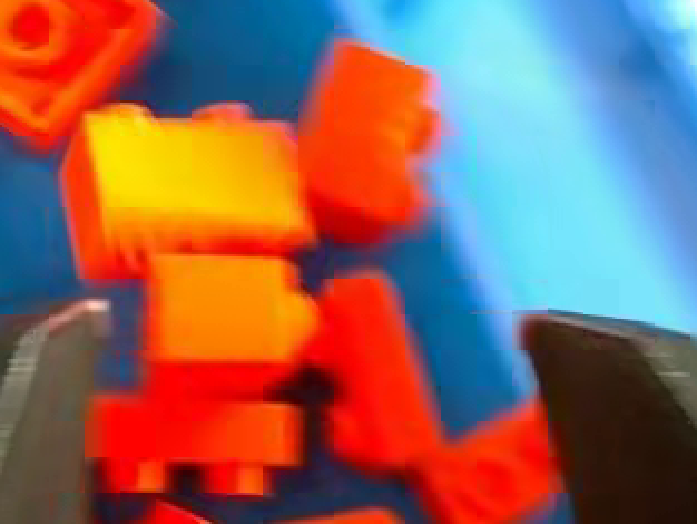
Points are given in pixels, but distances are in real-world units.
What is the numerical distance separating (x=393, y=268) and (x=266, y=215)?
0.031 meters

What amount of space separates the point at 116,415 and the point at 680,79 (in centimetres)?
13.6

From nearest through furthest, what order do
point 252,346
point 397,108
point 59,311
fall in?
point 59,311, point 252,346, point 397,108

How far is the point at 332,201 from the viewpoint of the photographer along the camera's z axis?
0.489ft

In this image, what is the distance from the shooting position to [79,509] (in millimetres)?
88

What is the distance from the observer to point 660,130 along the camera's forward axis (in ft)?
0.612

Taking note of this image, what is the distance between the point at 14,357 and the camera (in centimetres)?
7.7

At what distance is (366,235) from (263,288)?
0.104 ft

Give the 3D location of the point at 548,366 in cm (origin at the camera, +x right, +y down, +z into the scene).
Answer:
(2.4, 1.3, 11.0)

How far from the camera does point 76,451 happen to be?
9.0cm

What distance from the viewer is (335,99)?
0.155m

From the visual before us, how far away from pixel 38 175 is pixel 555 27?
10.8 centimetres

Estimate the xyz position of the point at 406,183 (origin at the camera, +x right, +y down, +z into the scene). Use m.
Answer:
(0.010, -0.013, 0.154)

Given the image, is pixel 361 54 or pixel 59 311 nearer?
pixel 59 311

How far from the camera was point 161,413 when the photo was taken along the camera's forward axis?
133 millimetres

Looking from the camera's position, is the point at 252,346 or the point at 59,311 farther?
the point at 252,346

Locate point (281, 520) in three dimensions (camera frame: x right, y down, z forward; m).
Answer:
(-0.011, 0.043, 0.142)

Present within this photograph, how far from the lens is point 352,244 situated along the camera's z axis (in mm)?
159

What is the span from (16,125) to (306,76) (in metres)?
0.055

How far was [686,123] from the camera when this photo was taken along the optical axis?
7.44 inches

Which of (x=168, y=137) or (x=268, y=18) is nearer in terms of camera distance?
(x=168, y=137)

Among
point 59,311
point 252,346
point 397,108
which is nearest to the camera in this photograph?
point 59,311

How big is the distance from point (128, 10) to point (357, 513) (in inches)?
3.79
